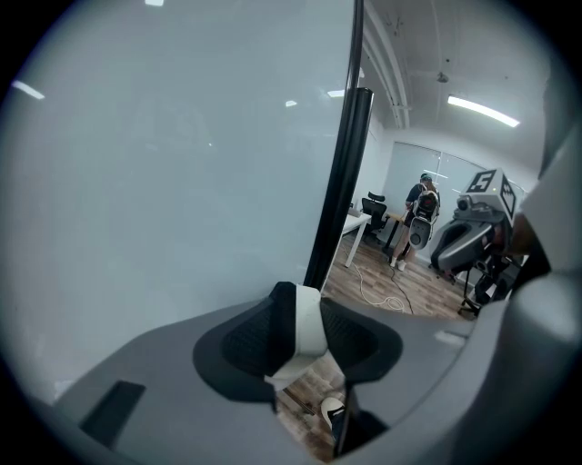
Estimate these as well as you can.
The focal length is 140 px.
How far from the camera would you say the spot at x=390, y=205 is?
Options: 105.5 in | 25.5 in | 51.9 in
105.5 in
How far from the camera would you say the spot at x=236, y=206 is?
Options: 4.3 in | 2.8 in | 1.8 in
2.8 in
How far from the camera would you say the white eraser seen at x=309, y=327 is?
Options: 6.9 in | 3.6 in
3.6 in
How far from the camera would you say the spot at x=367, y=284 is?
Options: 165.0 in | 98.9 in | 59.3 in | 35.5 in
59.3 in
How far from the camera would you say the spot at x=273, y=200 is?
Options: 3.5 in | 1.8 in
3.5 in
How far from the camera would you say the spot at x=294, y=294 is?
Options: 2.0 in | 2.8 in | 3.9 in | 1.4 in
3.9 in
